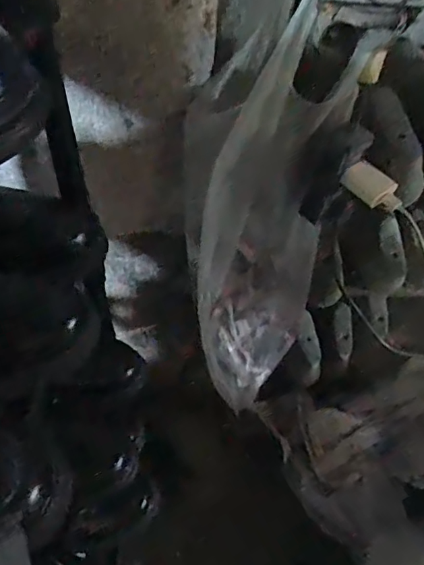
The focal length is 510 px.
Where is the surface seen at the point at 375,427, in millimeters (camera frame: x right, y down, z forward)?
(327, 289, 1035)

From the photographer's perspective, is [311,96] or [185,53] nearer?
[311,96]

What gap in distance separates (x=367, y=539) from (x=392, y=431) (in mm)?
203

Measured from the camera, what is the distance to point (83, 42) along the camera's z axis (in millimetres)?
575

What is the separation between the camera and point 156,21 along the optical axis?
0.563 metres

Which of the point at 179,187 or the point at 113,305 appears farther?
the point at 113,305

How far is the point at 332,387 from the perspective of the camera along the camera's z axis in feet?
3.455

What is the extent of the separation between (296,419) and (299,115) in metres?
0.730

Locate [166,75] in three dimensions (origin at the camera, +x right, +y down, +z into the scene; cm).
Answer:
(-5.6, -25.3, 60.7)

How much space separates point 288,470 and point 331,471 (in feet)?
0.330

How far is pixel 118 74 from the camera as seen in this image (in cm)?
60.6

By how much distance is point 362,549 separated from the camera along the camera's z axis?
3.119 ft

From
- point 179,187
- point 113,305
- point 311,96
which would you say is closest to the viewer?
point 311,96

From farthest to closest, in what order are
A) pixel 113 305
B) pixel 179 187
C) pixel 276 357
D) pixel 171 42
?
pixel 113 305
pixel 276 357
pixel 179 187
pixel 171 42

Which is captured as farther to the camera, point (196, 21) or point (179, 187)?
point (179, 187)

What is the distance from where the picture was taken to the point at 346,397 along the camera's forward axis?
1051 millimetres

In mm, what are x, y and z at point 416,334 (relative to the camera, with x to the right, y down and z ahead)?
(410, 104, 1038)

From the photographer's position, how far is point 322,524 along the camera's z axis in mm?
1009

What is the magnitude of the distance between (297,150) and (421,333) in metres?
0.613

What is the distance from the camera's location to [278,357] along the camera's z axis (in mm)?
843

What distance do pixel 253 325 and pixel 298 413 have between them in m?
0.351

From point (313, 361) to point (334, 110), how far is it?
0.540 m

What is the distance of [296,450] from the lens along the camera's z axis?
109.3 cm
